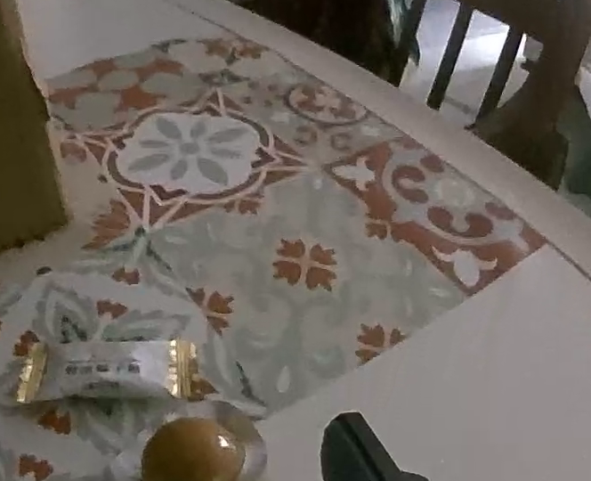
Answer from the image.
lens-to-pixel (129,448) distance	15.1 cm
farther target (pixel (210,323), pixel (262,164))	pixel (262,164)
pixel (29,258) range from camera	20.8 cm
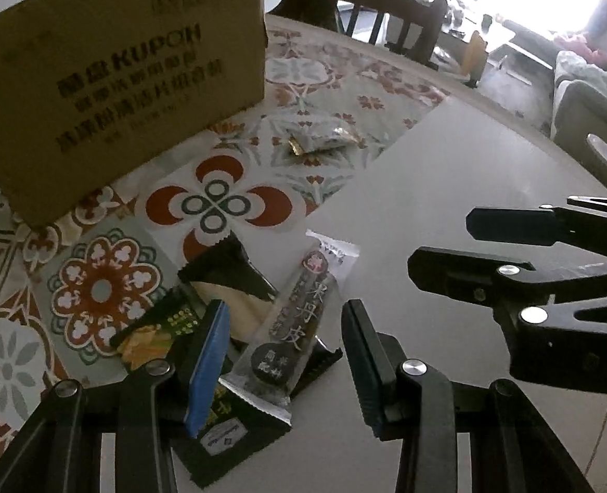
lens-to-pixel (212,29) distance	17.9 cm
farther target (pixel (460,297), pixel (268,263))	pixel (268,263)
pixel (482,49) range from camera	129.3 cm
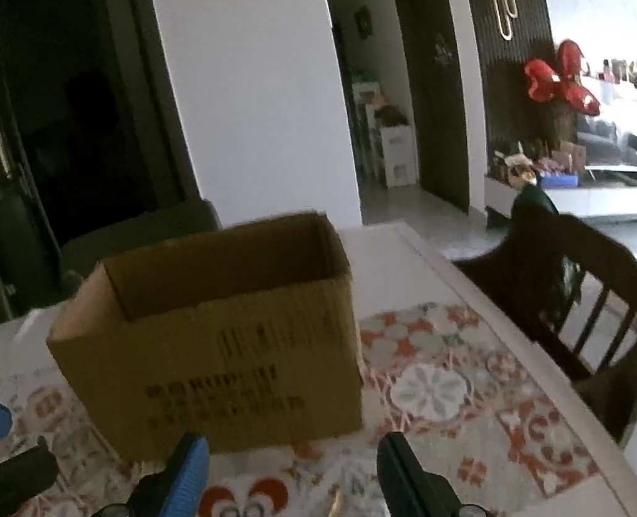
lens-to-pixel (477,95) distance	225.8 cm
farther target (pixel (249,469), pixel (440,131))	pixel (440,131)
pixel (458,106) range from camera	258.4 cm
